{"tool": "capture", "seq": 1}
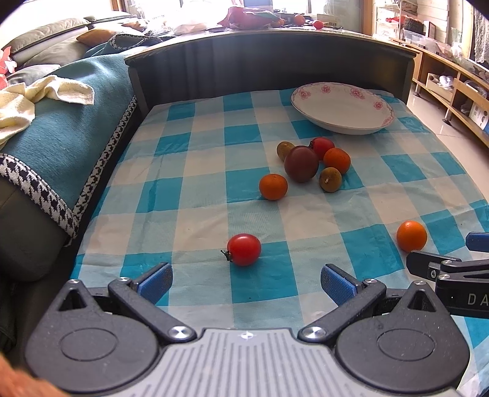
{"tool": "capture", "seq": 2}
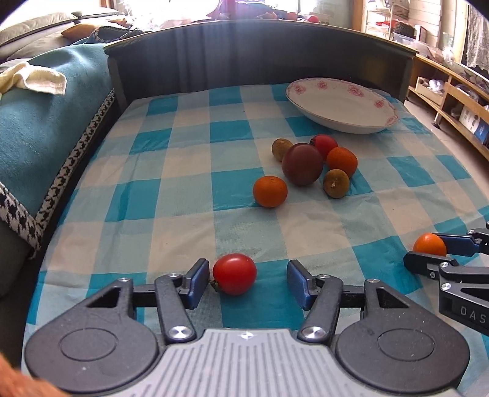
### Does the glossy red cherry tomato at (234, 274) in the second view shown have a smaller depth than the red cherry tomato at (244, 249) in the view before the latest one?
Yes.

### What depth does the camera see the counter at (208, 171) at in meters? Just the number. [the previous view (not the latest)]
0.283

